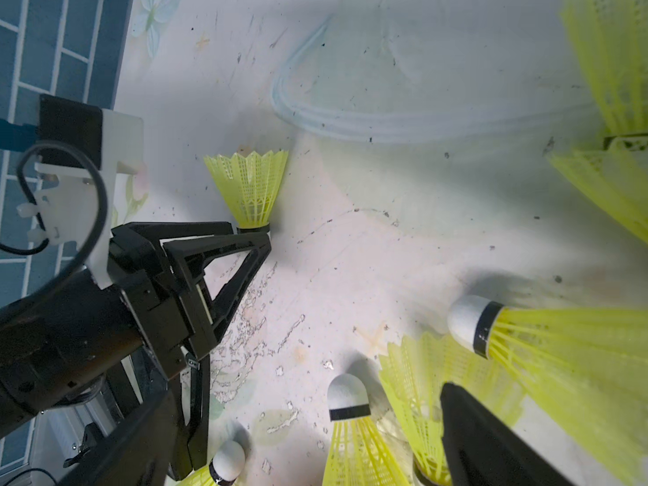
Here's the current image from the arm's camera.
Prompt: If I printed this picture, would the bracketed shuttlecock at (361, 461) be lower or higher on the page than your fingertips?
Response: lower

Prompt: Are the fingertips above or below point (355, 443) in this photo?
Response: above

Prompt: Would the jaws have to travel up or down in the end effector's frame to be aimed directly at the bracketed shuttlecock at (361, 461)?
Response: down

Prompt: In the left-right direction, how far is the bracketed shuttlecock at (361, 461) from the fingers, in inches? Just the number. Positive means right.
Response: 1.4

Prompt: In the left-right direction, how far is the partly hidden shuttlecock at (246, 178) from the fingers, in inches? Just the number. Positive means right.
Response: -1.7

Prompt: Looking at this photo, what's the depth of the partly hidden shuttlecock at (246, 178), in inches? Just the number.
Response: 9.5

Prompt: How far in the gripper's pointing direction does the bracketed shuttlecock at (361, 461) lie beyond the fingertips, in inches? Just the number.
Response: 1.4

